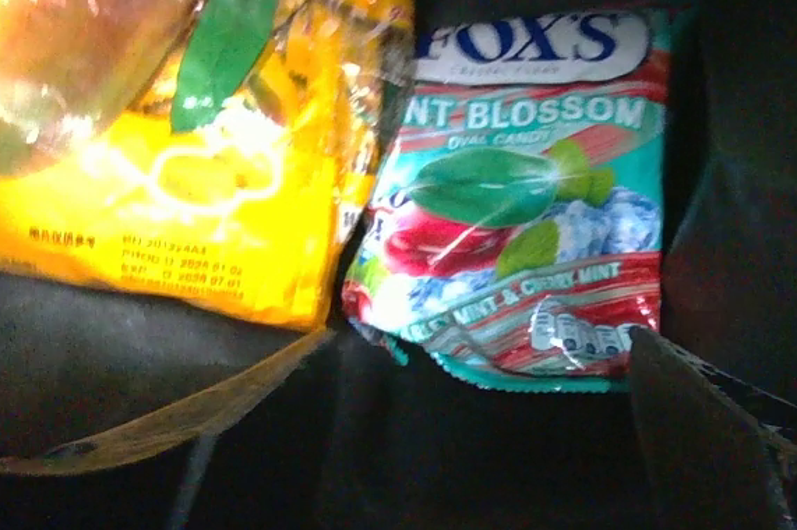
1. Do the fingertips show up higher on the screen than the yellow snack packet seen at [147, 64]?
no
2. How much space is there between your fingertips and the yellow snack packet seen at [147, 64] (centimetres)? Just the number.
12.2
